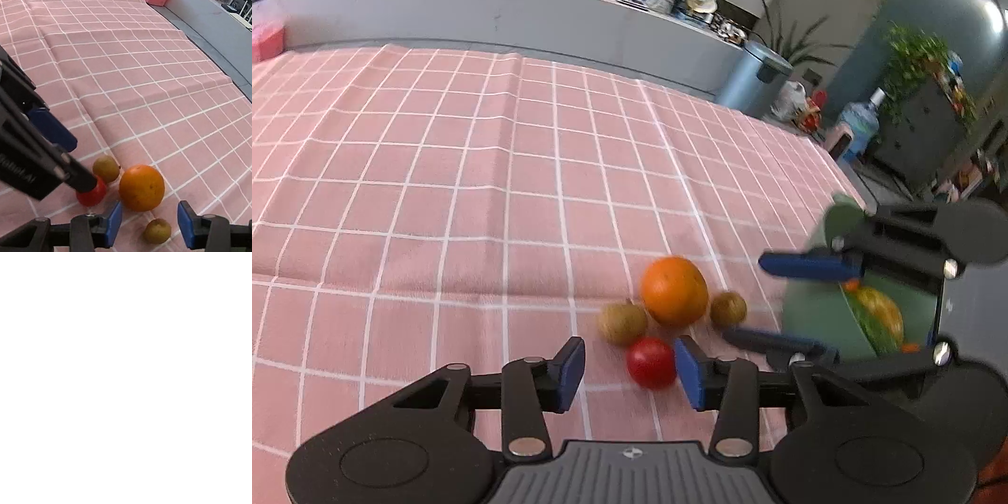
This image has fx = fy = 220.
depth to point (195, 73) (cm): 40.4
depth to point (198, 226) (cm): 9.7
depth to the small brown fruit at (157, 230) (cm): 17.9
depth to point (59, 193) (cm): 19.5
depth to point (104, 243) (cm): 9.6
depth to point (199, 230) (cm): 9.4
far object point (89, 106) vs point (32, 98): point (89, 106)
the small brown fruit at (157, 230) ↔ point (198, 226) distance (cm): 9.2
